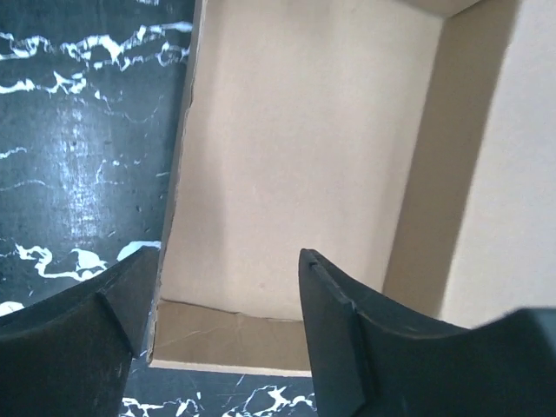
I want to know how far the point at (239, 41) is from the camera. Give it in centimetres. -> 25.0 cm
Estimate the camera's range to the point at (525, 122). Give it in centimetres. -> 25.5 cm
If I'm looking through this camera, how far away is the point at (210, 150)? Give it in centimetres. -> 25.6 cm
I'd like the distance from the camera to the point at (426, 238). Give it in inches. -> 10.9 in
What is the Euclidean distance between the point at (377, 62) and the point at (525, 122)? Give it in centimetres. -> 10.3 cm
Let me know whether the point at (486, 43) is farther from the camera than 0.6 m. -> no
